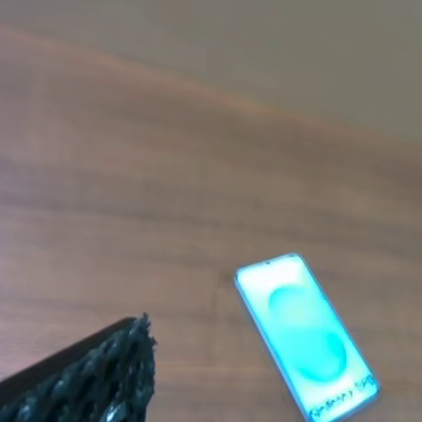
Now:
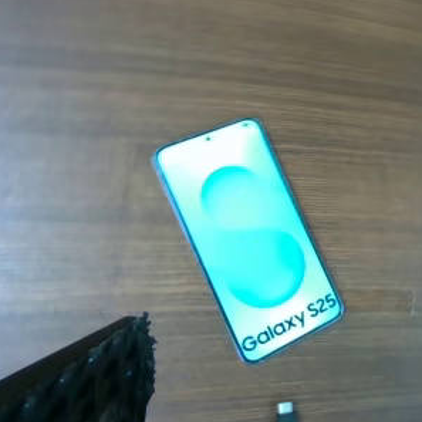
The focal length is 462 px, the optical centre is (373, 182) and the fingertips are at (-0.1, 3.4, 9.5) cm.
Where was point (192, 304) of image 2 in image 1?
[266, 383]
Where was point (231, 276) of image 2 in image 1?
[295, 359]
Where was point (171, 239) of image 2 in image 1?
[246, 336]
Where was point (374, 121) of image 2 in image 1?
[374, 264]
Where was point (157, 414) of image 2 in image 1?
out of view
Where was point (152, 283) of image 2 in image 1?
[235, 368]
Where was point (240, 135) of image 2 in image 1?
[290, 263]
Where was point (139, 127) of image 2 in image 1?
[220, 260]
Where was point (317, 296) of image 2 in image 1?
[360, 376]
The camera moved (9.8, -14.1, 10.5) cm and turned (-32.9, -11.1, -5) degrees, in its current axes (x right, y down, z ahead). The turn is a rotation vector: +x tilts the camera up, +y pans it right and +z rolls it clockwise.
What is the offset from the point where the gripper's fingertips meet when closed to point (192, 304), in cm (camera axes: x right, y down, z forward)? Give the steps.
In image 1: (266, 383)
Lens distortion: small
Corrected for the turn = (266, 383) rotated by (32.9, 11.1, 5) degrees = (359, 98)
Shift in y = 98 − 304 = -206 px
Pixels from centre = 98 − 182 = -84 px
Depth = (focal length × move down − pixels from centre × move ahead) ÷ shift = (462 × (-14.1) − (-84) × 10.5) ÷ (-206) = (-6514.2 − (-882)) ÷ (-206) = -5632.2 ÷ (-206) = 27.3 cm
Right of the camera = (x − centre x) × depth ÷ focal length = (192 − 373) × 27.3 ÷ 462 = -10.7 cm
Down from the camera = (y − centre y) × depth ÷ focal length = (304 − 182) × 27.3 ÷ 462 = 7.2 cm
From the fingertips = (right, down, depth) − fingertips = (-10.7, 7.2, 27.3) − (-0.1, 3.4, 9.5) = (-10.6, 3.8, 17.8) cm
Is that point where the fingertips would close? no
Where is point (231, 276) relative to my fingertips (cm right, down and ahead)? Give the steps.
In image 1: (295, 359)
Lens distortion: small
Corrected for the turn = (295, 359) rotated by (32.9, 11.1, 5) degrees = (386, 80)
Shift in y = 80 − 276 = -196 px
Pixels from centre = 80 − 182 = -102 px
Depth = (focal length × move down − pixels from centre × move ahead) ÷ shift = (462 × (-14.1) − (-102) × 10.5) ÷ (-196) = (-6514.2 − (-1071)) ÷ (-196) = -5443.2 ÷ (-196) = 27.8 cm
Right of the camera = (x − centre x) × depth ÷ focal length = (231 − 373) × 27.8 ÷ 462 = -8.5 cm
Down from the camera = (y − centre y) × depth ÷ focal length = (276 − 182) × 27.8 ÷ 462 = 5.7 cm
From the fingertips = (right, down, depth) − fingertips = (-8.5, 5.7, 27.8) − (-0.1, 3.4, 9.5) = (-8.4, 2.3, 18.3) cm
Is that point where the fingertips would close? no
